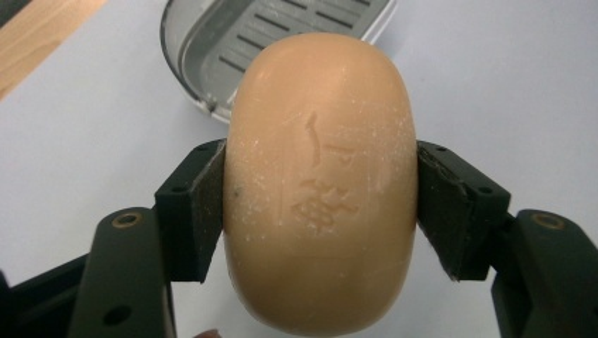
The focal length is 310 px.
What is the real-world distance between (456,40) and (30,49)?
300mm

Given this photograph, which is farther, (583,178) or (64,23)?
(64,23)

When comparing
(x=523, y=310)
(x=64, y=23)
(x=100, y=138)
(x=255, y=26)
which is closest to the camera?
(x=523, y=310)

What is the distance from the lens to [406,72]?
7.84 inches

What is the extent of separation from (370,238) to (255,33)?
136 mm

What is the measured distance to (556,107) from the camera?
196 mm

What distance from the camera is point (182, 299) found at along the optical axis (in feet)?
0.567

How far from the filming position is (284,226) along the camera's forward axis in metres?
0.074

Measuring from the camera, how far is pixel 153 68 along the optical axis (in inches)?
7.81

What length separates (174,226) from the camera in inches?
2.78

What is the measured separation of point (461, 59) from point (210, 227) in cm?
19.8

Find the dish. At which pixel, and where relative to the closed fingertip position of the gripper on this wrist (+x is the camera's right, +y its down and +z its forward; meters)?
[213,48], offset (-0.051, -0.060, 0.056)

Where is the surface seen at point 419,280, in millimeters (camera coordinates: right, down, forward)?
(69, 64, 176)

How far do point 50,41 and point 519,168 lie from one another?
1.091ft

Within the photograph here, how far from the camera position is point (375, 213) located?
0.076 metres

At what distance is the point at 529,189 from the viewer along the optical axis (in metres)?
0.186

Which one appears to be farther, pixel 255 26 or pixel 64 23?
pixel 64 23

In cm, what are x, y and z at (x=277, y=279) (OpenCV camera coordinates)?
(-0.6, 2.8, 7.6)
